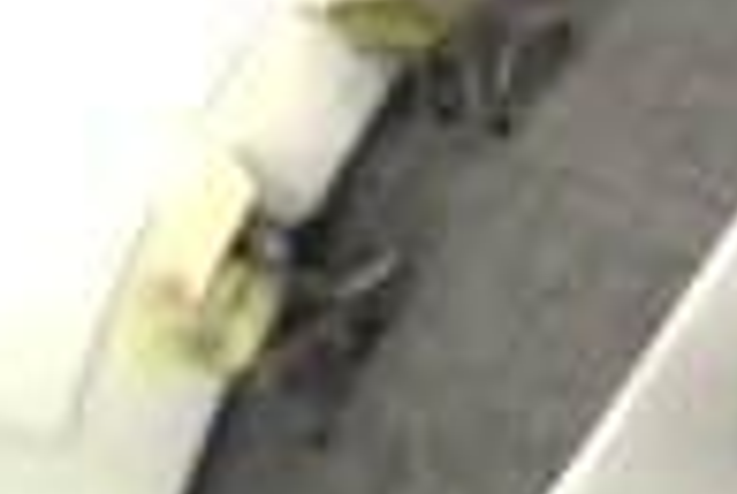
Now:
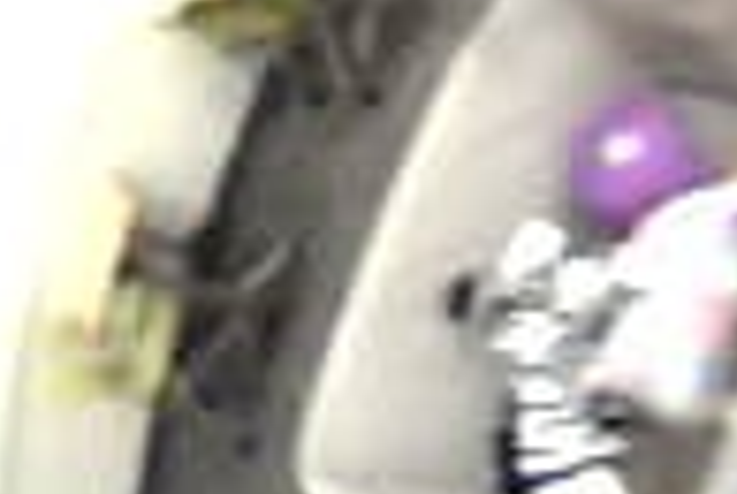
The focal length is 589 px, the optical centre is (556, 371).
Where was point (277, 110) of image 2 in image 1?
[403, 116]
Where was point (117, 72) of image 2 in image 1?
[253, 51]
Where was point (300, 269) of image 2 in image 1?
[406, 282]
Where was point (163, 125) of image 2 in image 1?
[291, 111]
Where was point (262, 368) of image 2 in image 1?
[351, 370]
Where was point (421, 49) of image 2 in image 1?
[561, 91]
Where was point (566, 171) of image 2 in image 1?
out of view
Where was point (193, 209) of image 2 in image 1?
[307, 197]
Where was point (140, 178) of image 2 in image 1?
[262, 159]
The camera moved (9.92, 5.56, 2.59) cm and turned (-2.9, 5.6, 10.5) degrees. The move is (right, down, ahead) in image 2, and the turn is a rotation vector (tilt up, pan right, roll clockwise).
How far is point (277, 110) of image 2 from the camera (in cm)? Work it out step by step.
Match in image 1: (403, 116)
Lens distortion: too large to triangulate
Depth: about 216.3 cm
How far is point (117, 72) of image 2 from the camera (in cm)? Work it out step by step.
Match in image 1: (253, 51)
Lens distortion: too large to triangulate
Depth: about 172.4 cm
